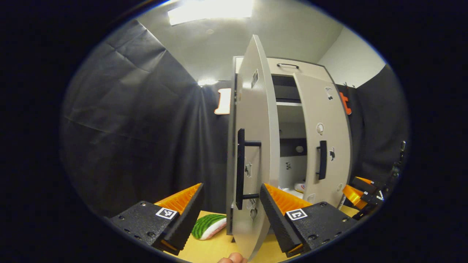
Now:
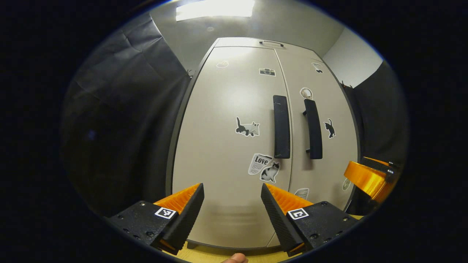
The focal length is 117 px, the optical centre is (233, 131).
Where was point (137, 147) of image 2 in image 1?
[167, 167]
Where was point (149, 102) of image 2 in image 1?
[170, 122]
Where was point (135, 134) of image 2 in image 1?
[163, 156]
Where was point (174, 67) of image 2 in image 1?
[186, 79]
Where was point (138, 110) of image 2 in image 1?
[161, 132]
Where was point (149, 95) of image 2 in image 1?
[169, 115]
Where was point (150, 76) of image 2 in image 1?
[165, 95]
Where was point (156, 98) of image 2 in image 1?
[175, 116]
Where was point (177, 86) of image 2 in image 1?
[193, 99]
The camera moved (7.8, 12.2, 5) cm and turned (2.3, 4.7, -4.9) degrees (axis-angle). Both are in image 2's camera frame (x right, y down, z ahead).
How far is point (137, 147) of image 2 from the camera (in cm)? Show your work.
Same point in image 1: (167, 167)
Lens distortion: too large to triangulate
Estimated depth ~ 46.0 cm
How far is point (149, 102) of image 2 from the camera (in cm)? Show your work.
Same point in image 1: (170, 122)
Lens distortion: too large to triangulate
Estimated depth ~ 53.5 cm
